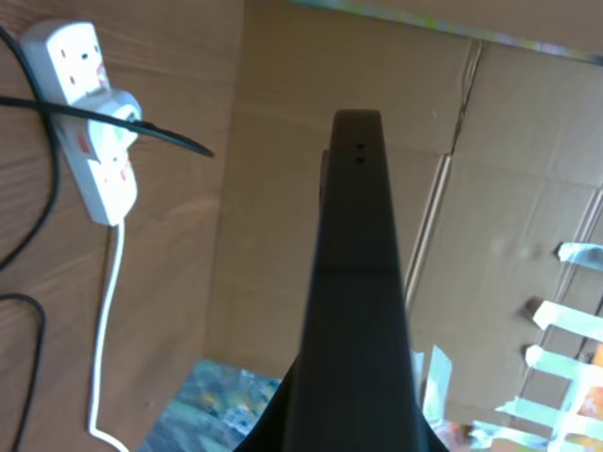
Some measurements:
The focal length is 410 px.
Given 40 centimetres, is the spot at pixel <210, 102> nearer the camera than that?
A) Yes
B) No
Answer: B
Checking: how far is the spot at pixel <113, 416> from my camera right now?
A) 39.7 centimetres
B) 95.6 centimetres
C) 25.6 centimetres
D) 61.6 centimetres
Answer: D
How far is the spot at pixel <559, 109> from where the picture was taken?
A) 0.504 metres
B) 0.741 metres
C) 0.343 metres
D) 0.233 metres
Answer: B
